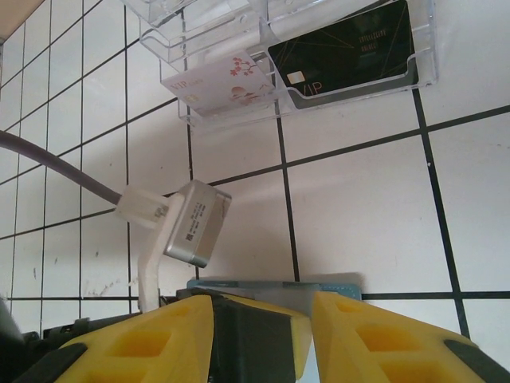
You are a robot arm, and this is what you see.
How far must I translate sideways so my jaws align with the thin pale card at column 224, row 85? Left 2.6 centimetres
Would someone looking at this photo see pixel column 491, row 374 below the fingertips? Yes
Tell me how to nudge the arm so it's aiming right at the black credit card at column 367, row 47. Right 6.5 centimetres, then up 6.8 centimetres
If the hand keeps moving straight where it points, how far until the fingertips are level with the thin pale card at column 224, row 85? Approx. 18.5 centimetres
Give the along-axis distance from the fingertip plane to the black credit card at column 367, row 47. Approx. 14.0 centimetres
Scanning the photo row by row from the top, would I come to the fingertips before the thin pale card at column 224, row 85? No
